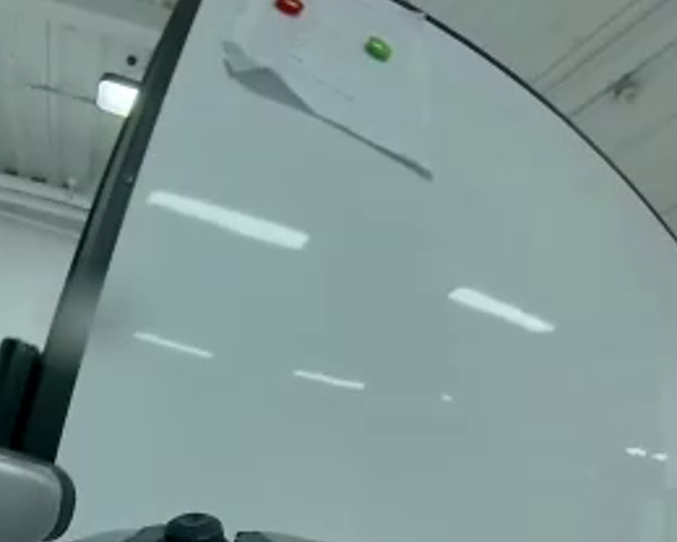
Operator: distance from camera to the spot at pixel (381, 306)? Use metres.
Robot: The z-distance from the camera to the spot at pixel (381, 306) is 0.267 m.
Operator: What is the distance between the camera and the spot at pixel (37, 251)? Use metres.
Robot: The range from the camera to the spot at pixel (37, 251) is 2.270 m.
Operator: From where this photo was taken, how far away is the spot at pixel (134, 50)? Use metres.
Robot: The z-distance from the camera to the spot at pixel (134, 50) is 1.583 m.
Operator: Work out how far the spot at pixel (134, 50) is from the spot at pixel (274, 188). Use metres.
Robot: The spot at pixel (274, 188) lies at a distance from the spot at pixel (134, 50) of about 1.867 m.
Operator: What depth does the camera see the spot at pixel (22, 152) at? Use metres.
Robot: Measured from the camera, the spot at pixel (22, 152) is 1.997 m away.
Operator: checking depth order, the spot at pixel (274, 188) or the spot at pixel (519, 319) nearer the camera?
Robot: Of the spot at pixel (274, 188) and the spot at pixel (519, 319), the camera is closer to the spot at pixel (274, 188).
